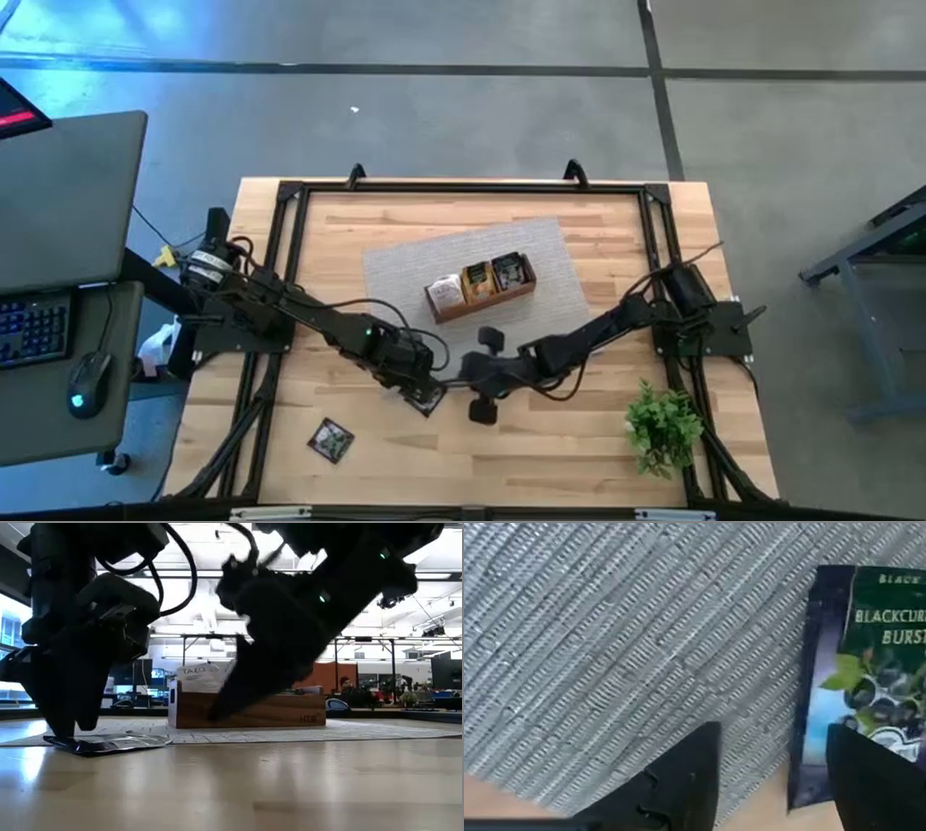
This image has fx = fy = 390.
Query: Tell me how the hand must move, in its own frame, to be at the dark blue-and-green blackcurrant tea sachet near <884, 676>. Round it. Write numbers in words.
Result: Right: three centimetres, up: two centimetres, forward: one centimetre.
